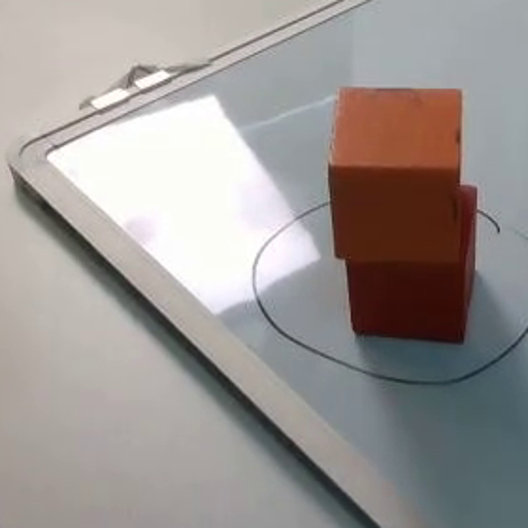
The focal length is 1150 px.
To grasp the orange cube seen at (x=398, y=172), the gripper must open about 0.049 m.
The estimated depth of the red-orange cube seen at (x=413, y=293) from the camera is 0.482 m.
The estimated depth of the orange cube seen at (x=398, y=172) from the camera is 0.431 m.
